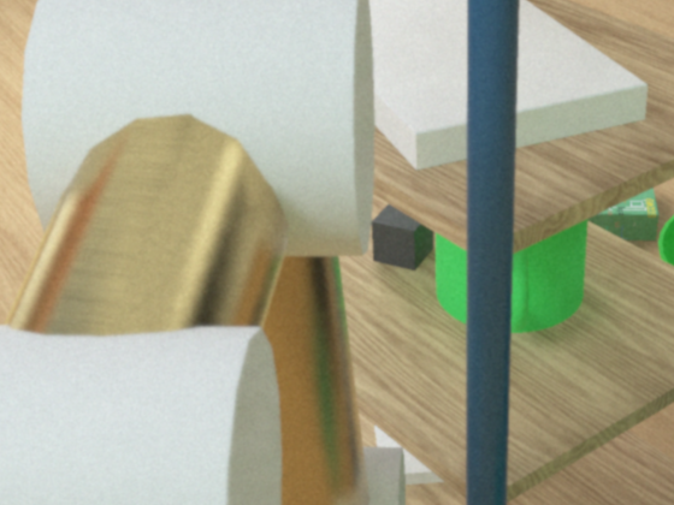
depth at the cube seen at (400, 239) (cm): 78.9
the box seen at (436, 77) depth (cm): 64.2
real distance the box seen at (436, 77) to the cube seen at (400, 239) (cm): 16.8
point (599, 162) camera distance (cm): 59.9
